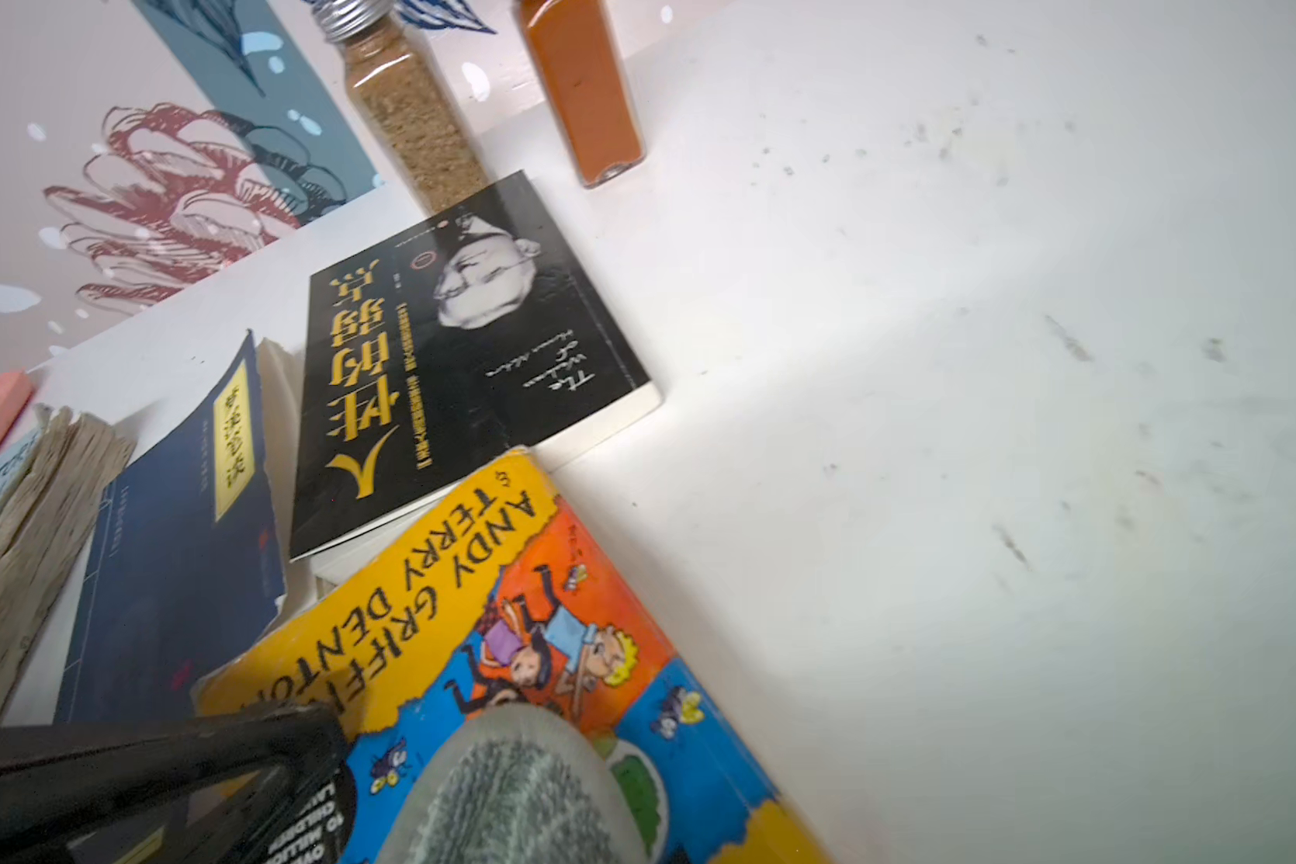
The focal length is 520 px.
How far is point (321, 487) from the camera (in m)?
0.212
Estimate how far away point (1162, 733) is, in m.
0.106
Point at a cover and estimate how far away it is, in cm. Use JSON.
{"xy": [490, 612], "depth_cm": 15.0}
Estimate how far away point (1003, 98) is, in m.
0.218
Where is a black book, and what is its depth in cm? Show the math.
Location: (470, 354)
Opposite edges: (300, 438), (594, 291)
Apparent size = sqrt((594 - 300)^2 + (438 - 291)^2) = 329 px
Real size: about 14.4 cm
Depth = focal length * real size / apparent size = 520 * 14.4 / 329 = 22.8 cm
